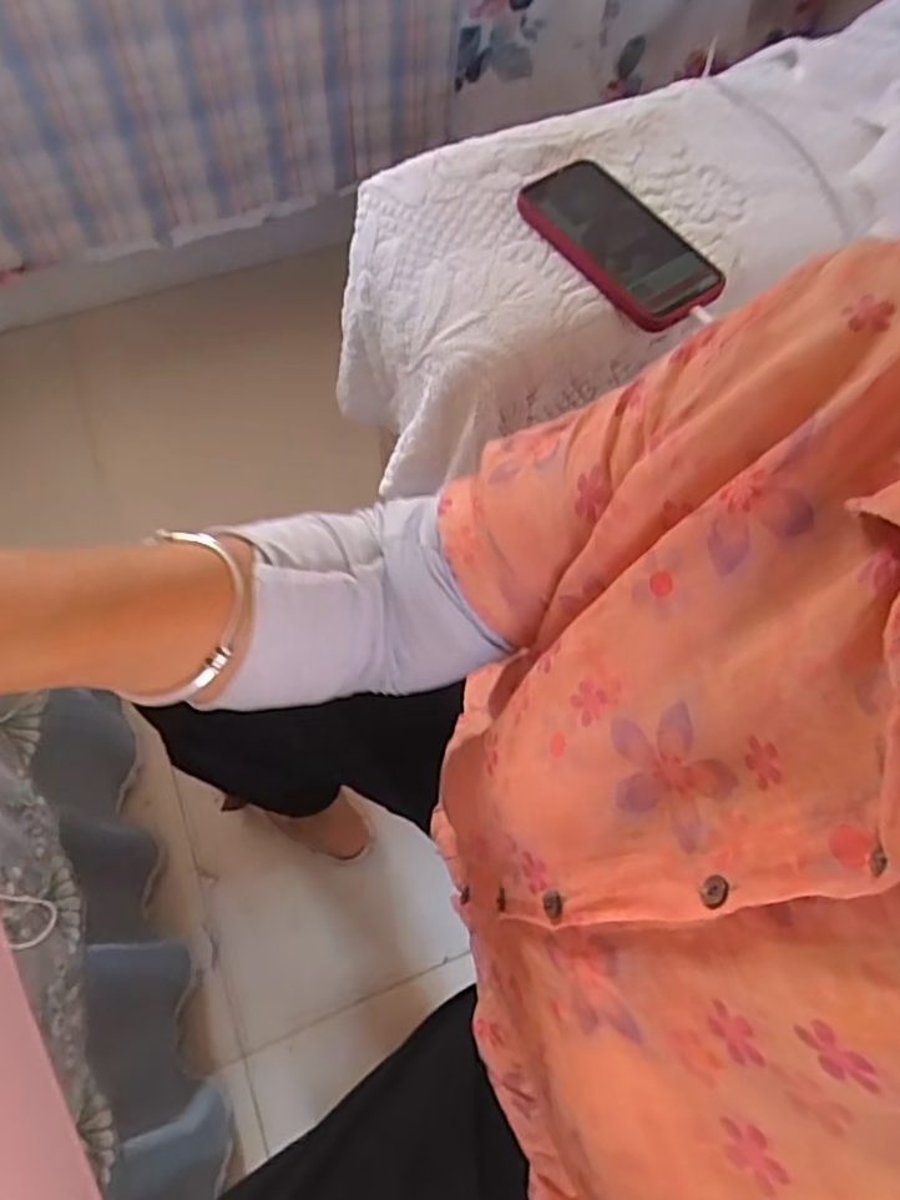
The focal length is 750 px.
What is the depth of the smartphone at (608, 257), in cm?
57.7
